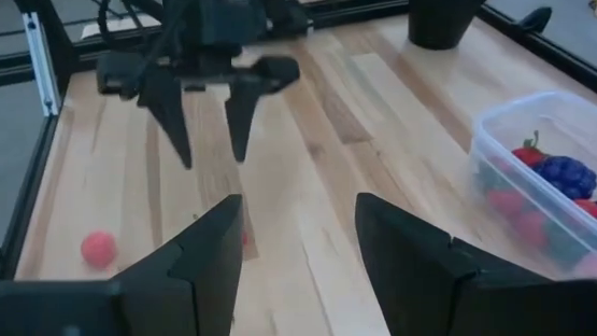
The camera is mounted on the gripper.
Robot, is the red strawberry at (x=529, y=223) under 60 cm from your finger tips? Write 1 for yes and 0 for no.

1

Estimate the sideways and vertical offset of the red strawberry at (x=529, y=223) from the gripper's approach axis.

22.1 cm right, then 11.5 cm down

